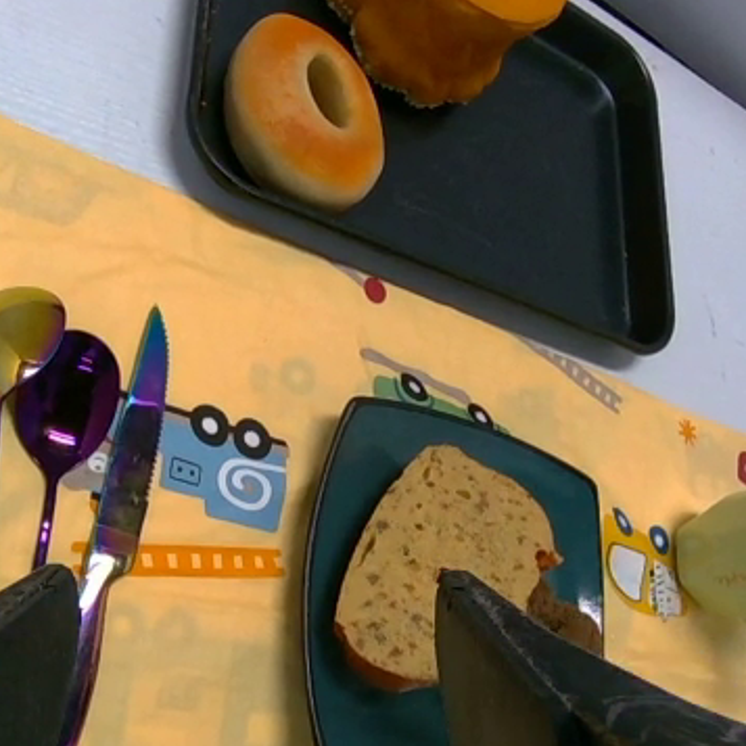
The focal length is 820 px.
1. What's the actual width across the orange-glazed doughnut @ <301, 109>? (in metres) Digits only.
0.082
